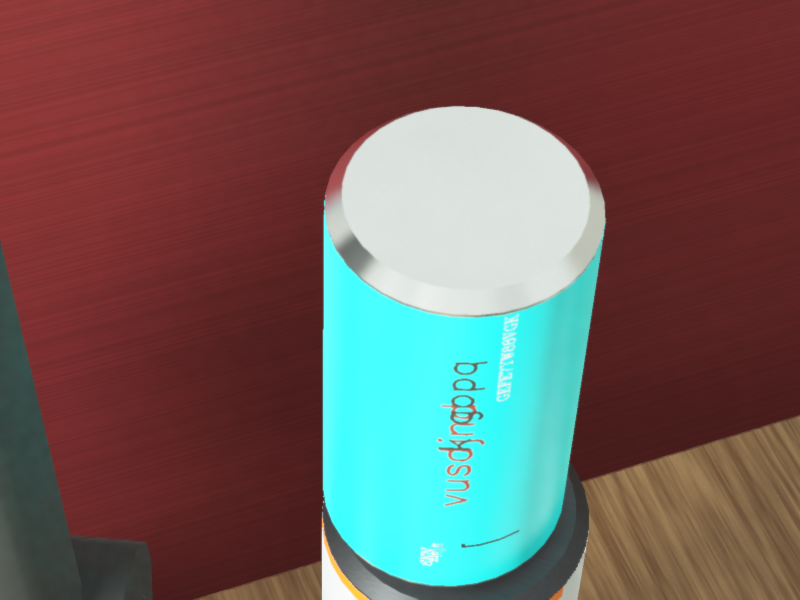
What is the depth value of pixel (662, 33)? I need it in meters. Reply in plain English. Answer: Estimated at 0.920 m.
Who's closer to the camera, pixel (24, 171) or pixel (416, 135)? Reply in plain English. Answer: pixel (416, 135)
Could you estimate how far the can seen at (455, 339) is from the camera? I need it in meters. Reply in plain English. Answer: Approximately 0.496 m.
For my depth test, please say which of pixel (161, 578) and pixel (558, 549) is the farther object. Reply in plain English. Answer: Pixel (161, 578) is further away.
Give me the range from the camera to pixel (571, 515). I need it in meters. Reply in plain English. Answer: The depth is 0.598 m.
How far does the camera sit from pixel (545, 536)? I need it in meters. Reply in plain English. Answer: Estimated at 0.583 m.
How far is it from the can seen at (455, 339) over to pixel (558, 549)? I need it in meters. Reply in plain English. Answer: Best guess: 0.115 m.
